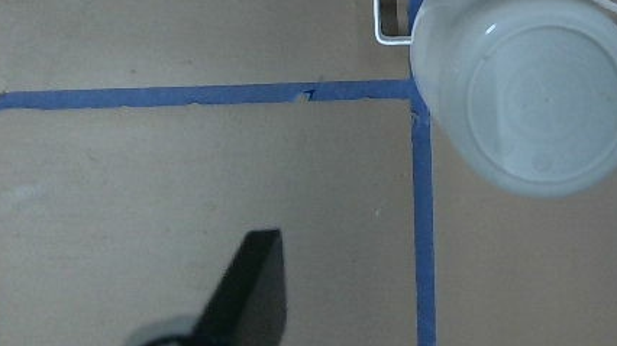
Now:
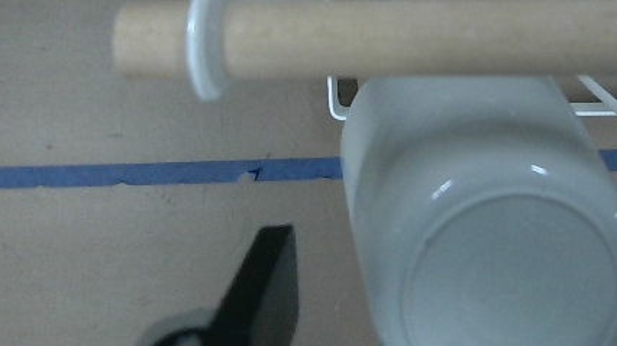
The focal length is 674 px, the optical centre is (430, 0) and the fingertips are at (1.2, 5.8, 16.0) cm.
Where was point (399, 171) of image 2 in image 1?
[463, 21]
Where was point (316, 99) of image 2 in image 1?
[363, 29]
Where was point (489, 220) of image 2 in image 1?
[528, 46]
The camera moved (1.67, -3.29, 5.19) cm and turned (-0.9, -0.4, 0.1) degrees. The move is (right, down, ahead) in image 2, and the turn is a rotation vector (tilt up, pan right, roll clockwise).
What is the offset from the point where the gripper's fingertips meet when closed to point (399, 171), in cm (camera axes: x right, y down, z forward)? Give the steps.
Match in image 1: (463, 21)
Lens distortion: small
Corrected for the turn = (463, 21) rotated by (0.9, 0.4, -0.1) degrees = (468, 10)
Parallax in y = 10 - 171 = -161 px
Pixels from centre = 10 - 0 = 10 px
Depth = (focal length * move down - pixels from centre * move ahead) / parallax = (674 * (-3.29) - 10 * 5.19) / (-161) = (-2217.46 - 51.9) / (-161) = -2269.36 / (-161) = 14.1 cm
Right of the camera = (x - centre x) * depth / focal length = (399 - 430) * 14.1 / 674 = -0.6 cm
Down from the camera = (y - centre y) * depth / focal length = (171 - 0) * 14.1 / 674 = 3.6 cm
From the fingertips = (right, down, depth) - fingertips = (-0.6, 3.6, 14.1) - (1.2, 5.8, 16.0) = (-1.8, -2.2, -1.9) cm
Is that point where the fingertips would close? no
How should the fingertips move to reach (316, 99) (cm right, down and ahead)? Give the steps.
Match in image 1: (363, 29)
Lens distortion: small
Corrected for the turn = (363, 29) rotated by (0.9, 0.4, -0.1) degrees = (368, 18)
Parallax in y = 18 - 99 = -81 px
Pixels from centre = 18 - 0 = 18 px
Depth = (focal length * move down - pixels from centre * move ahead) / parallax = (674 * (-3.29) - 18 * 5.19) / (-81) = (-2217.46 - 93.42) / (-81) = -2310.88 / (-81) = 28.5 cm
Right of the camera = (x - centre x) * depth / focal length = (316 - 430) * 28.5 / 674 = -4.8 cm
Down from the camera = (y - centre y) * depth / focal length = (99 - 0) * 28.5 / 674 = 4.2 cm
From the fingertips = (right, down, depth) - fingertips = (-4.8, 4.2, 28.5) - (1.2, 5.8, 16.0) = (-6.0, -1.6, 12.5) cm
Is that point where the fingertips would close? no
